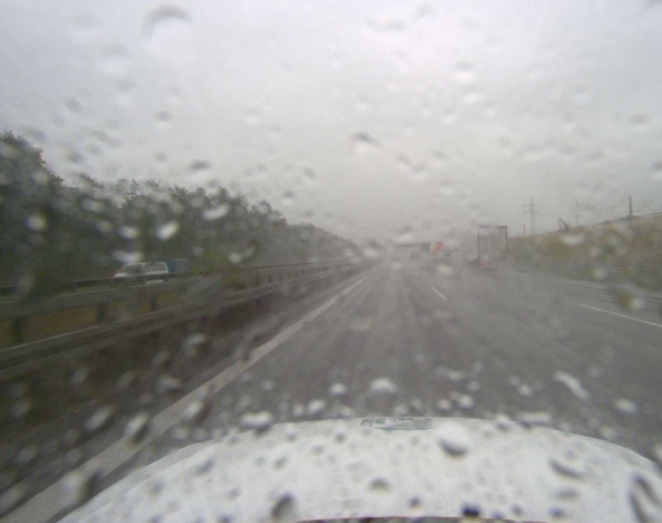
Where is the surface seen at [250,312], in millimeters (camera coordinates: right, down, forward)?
(-2003, 1332, 12000)

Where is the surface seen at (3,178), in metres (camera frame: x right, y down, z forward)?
(-25.52, -6.59, 38.73)

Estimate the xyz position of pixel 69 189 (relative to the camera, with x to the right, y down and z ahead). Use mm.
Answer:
(-27413, -7671, 51191)

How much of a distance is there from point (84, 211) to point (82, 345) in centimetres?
4674

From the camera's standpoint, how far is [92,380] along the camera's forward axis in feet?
19.9

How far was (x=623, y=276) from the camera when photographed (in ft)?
70.8

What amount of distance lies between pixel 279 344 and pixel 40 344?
11.6 feet

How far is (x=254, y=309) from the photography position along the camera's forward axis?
12.4 meters

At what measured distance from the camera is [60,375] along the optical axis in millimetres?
5955

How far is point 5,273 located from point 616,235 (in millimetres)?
48256

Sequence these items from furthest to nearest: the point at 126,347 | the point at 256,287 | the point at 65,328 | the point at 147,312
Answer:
the point at 256,287
the point at 147,312
the point at 126,347
the point at 65,328

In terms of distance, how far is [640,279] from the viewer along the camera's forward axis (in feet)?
65.8

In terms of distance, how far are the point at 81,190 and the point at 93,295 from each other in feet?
169

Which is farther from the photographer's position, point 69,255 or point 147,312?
point 69,255

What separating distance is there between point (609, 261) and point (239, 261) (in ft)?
93.8

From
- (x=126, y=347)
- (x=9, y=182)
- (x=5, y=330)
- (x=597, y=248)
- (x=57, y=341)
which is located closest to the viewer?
(x=57, y=341)

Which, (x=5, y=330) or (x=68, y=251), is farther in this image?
(x=68, y=251)

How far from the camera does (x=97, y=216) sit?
4744 centimetres

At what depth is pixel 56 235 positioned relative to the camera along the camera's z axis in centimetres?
4154

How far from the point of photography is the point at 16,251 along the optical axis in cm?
3780

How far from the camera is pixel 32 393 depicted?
5.33 metres

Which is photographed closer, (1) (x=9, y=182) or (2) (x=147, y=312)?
(2) (x=147, y=312)

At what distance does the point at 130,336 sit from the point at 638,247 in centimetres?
3265
